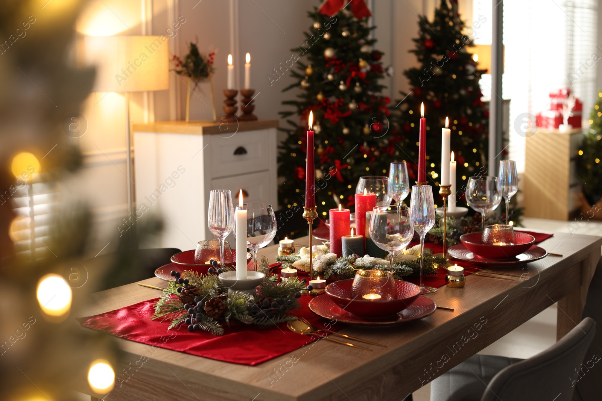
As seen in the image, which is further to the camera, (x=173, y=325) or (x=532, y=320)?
(x=532, y=320)

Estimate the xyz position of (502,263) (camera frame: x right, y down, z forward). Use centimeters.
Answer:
(56, 17, 168)

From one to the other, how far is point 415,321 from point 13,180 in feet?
3.42

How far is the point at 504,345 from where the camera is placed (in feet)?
9.82

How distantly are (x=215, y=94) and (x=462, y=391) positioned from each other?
101 inches

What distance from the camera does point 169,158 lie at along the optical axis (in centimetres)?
312

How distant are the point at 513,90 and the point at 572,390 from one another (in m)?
4.05

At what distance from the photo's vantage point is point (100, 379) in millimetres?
395

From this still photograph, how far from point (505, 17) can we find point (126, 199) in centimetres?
312

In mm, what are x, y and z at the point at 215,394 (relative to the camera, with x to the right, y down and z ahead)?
(-146, 331, 1033)

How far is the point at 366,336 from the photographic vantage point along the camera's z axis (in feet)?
3.90

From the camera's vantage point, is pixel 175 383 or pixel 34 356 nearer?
pixel 34 356

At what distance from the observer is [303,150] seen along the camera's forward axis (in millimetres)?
3939

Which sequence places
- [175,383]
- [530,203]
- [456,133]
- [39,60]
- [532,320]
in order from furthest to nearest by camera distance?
[530,203], [456,133], [532,320], [175,383], [39,60]

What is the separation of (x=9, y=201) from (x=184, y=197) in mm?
2850

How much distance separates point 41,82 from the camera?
0.32 metres

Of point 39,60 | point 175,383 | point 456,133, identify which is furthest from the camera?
point 456,133

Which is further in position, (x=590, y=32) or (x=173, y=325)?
(x=590, y=32)

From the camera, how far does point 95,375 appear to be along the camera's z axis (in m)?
0.39

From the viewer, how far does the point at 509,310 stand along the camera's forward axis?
5.09 feet

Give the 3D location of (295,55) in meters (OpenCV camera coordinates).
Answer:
(-0.04, -1.01, 4.23)

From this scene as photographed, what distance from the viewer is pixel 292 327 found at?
123 centimetres

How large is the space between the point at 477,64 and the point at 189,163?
244 centimetres
